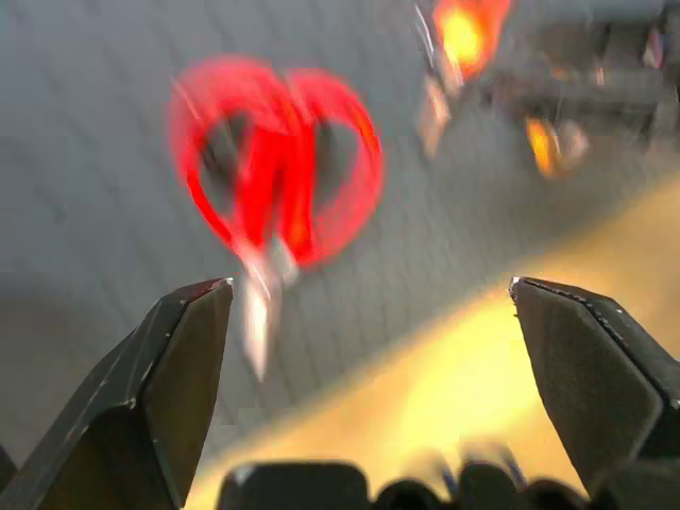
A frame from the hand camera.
Estimate depth: the surface at 181,465. 2.8 inches from the camera.
Estimate depth: the surface at 598,299. 3.2 inches from the camera.
Estimate depth: the surface at 163,45. 8.8 inches from the camera.
Estimate depth: the surface at 152,423. 2.5 inches from the camera.
Estimate depth: the surface at 116,33. 8.3 inches from the camera.
Estimate depth: the surface at 617,429. 2.7 inches from the camera.
For the log: distance between the surface at 617,429 and the surface at 152,423? 3.0 inches
How far is it from the surface at 374,27 over to the surface at 116,33? I'd say 5.9 inches.
